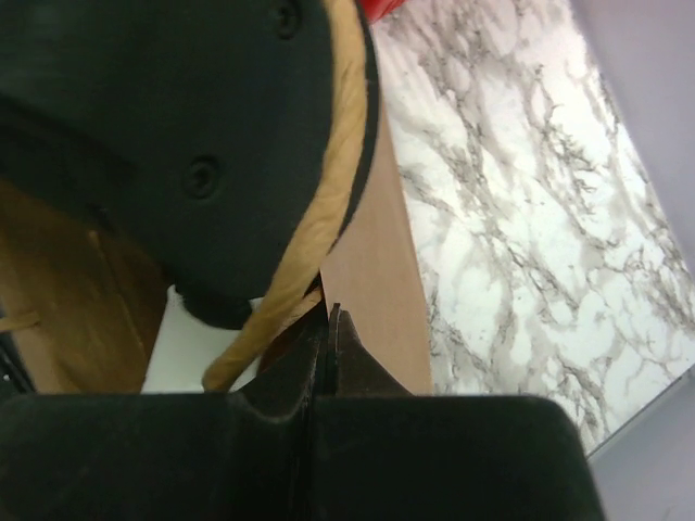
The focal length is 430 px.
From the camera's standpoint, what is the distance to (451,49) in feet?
1.62

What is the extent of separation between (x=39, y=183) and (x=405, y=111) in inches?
17.69

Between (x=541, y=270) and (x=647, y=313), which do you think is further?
(x=647, y=313)

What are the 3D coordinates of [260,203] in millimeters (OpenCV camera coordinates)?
(-16, -10, 74)

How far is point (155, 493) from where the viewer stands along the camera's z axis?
0.097 ft

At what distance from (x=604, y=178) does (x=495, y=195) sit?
16.6 cm

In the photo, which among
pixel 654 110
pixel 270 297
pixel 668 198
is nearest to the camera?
pixel 270 297

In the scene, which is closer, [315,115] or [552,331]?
[315,115]

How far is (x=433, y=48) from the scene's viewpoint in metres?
0.49

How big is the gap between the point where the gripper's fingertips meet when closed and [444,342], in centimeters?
36.9

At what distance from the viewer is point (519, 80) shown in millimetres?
519

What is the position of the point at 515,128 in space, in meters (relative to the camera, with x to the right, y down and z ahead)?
(0.201, -0.164, 0.517)

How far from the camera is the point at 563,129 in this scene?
535 mm

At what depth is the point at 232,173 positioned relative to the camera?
6.6 cm

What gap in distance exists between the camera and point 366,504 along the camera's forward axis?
29mm

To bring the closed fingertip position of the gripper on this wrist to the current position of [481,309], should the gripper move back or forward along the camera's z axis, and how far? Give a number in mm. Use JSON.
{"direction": "forward", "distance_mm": 355}

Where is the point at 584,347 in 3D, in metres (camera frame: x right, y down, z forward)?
(0.301, 0.109, 0.542)

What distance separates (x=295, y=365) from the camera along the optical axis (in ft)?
0.31

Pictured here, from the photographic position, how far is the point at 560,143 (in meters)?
0.53

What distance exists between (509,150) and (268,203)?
19.71 inches

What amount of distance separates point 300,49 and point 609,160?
604 millimetres

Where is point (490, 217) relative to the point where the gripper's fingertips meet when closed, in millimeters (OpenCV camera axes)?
(173, -73, 359)

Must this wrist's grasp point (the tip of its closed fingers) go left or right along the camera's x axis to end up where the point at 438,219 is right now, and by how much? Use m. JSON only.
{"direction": "right", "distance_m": 0.107}

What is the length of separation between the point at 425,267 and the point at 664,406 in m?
0.42

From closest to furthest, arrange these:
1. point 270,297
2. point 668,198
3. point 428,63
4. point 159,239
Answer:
point 159,239 → point 270,297 → point 428,63 → point 668,198

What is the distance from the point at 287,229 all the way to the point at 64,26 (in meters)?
0.05

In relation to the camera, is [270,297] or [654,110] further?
[654,110]
